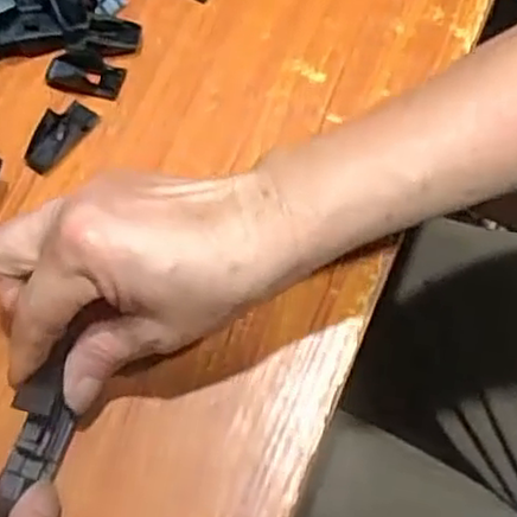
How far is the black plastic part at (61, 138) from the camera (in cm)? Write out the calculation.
Endpoints: (26, 164), (85, 105)
Actual size ≈ 4.3 cm
Size in pixels = √((85 − 26)² + (164 − 105)²) = 83 px
Focal length ≈ 820 px
Distance = focal length × actual size ÷ size in pixels = 820 × 4.3 ÷ 83 = 42.5 cm
